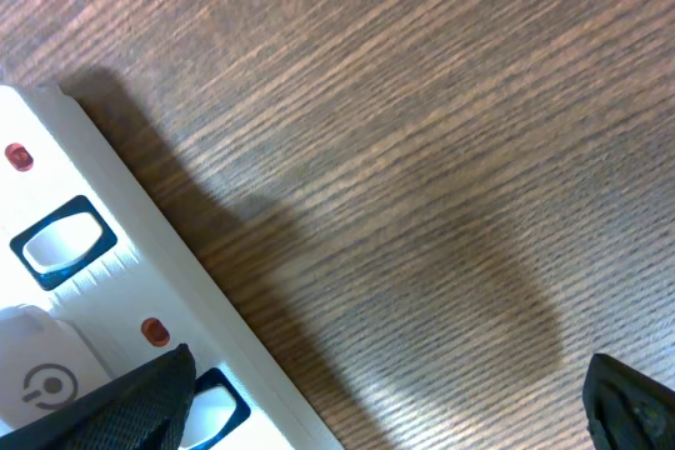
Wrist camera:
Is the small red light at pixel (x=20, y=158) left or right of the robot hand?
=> Left.
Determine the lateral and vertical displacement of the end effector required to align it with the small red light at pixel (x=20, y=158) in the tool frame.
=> Go 90 mm to the left and 45 mm up.
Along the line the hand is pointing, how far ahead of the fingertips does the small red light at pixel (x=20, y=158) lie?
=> About 23 mm, forward only.
